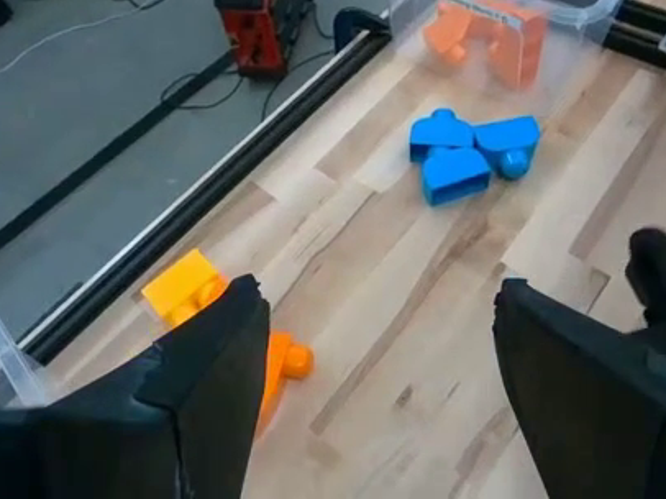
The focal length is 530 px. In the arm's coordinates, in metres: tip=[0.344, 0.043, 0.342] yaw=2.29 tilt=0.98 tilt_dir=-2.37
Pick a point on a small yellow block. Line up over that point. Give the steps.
Small yellow block: at (189, 286)
Where the gripper would land: below the picture
Gap right in the picture ≈ -0.171 m
Gap up in the picture ≈ 0.181 m
Picture right, in the arm's axes = (cos(yaw), sin(yaw)) = (cos(2.29), sin(2.29)) = (-0.659, 0.752)
Picture up, in the arm's axes = (-sin(yaw), cos(yaw)) = (-0.752, -0.659)
Move = gap right · picture right + gap up · picture up = -0.171 · (-0.659, 0.752) + 0.181 · (-0.752, -0.659) = (-0.023, -0.248) m
New position = tip + move = (0.344, 0.043) + (-0.023, -0.248) = (0.321, -0.205) m
Distance to move = √((-0.023)² + (-0.248)²) = 0.249 m
Lined up to begin with (within 0.02 m)? 0.249 ≥ 0.02, so no
